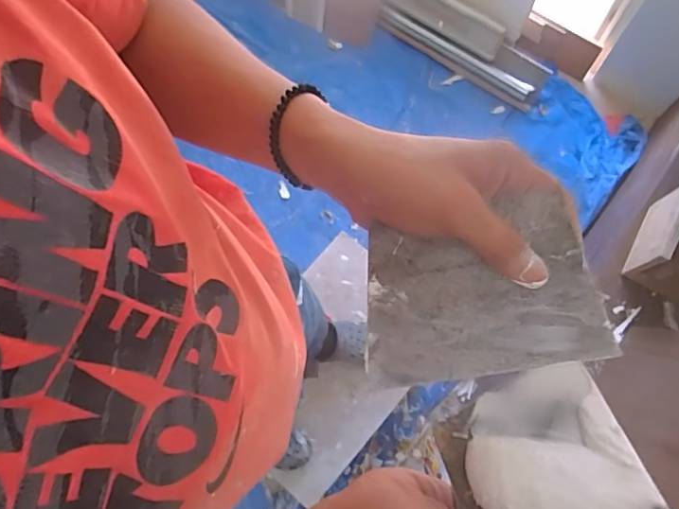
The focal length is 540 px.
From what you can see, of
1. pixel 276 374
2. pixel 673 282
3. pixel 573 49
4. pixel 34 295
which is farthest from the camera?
pixel 573 49

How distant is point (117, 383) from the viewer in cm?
28.0

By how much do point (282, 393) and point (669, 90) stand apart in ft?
6.66

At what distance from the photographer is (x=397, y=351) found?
0.32 metres

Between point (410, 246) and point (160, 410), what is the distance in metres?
0.17

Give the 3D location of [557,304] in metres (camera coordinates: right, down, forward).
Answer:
(0.125, 0.029, 0.302)

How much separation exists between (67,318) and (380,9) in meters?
2.23

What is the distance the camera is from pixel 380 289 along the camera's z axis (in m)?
0.32

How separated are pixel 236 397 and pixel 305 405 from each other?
3.607ft

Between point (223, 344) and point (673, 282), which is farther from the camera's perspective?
point (673, 282)

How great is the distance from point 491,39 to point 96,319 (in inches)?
83.31

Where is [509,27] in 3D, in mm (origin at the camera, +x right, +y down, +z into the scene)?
(650, -868, 2029)

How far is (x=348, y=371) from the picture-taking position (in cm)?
143.8

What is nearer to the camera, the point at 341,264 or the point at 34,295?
the point at 34,295

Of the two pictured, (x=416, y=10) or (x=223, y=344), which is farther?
(x=416, y=10)

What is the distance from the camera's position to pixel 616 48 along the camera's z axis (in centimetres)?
193.9

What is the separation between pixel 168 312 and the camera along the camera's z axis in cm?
29.5

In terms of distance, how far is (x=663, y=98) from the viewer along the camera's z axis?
6.258 feet

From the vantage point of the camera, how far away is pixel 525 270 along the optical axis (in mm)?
291

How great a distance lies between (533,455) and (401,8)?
2.17 meters

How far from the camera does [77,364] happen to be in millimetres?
254

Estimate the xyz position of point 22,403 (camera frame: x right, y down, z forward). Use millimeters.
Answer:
(-129, 61, 233)

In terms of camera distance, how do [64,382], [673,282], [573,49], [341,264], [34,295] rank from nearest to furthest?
[34,295]
[64,382]
[673,282]
[341,264]
[573,49]
